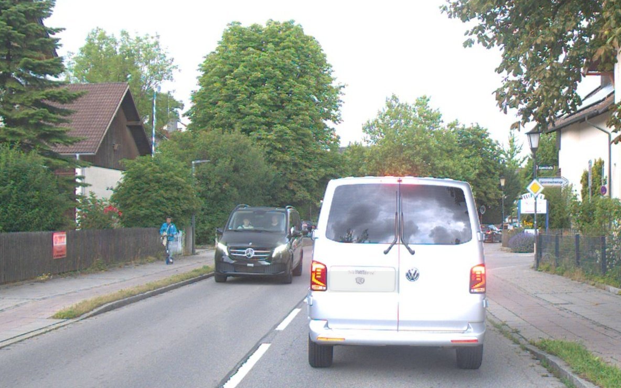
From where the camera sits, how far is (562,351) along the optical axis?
9.11 metres

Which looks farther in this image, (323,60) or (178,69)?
(323,60)

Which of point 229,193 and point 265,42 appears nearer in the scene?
point 229,193

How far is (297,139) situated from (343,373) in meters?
48.1

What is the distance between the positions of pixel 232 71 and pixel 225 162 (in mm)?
16307

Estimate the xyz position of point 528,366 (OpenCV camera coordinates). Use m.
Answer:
(2.35, 1.78, 8.94)

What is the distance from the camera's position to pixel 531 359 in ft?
31.4

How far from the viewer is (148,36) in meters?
56.2

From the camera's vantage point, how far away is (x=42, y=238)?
795 inches

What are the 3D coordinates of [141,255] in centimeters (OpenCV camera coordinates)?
(-550, 191, 2826)

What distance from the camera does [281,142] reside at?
55.2m

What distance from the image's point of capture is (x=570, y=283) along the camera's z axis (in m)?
19.4

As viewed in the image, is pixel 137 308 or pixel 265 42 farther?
pixel 265 42

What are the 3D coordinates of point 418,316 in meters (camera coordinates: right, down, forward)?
(1.05, 1.14, 8.18)

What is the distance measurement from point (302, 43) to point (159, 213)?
31.4 meters

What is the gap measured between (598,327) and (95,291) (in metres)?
10.4

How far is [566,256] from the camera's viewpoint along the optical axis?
2249cm

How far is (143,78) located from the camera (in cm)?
5318

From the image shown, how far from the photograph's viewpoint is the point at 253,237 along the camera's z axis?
21682mm

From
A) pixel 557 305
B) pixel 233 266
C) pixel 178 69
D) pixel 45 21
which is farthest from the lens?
pixel 178 69

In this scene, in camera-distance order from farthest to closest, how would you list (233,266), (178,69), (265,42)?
(265,42)
(178,69)
(233,266)

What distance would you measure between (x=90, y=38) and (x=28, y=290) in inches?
1551

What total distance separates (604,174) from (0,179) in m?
33.1
